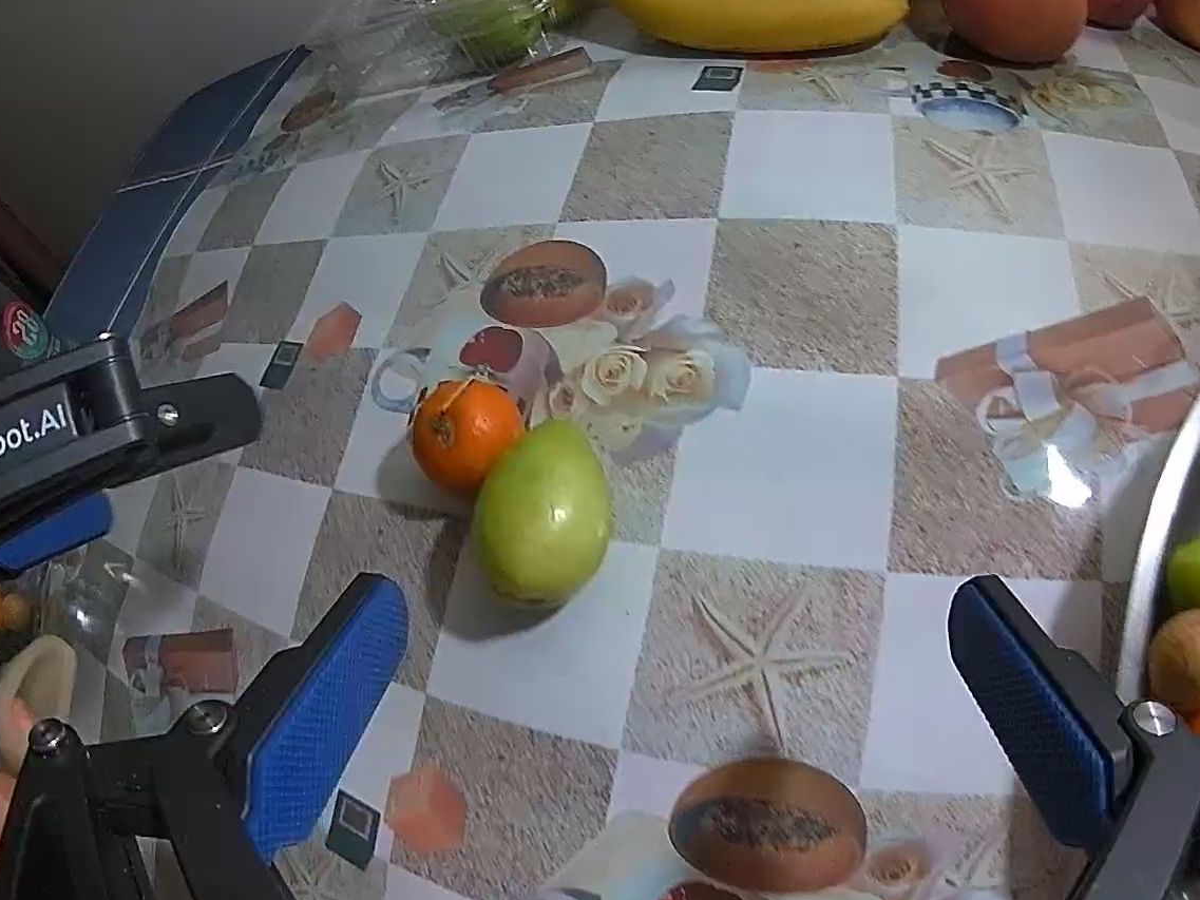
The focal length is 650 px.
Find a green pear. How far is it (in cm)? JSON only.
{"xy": [543, 515], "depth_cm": 16.6}
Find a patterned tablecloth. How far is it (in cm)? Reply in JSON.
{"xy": [815, 293], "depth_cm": 21.7}
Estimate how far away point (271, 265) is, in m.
0.300
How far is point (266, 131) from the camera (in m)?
0.390
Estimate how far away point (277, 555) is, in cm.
21.9
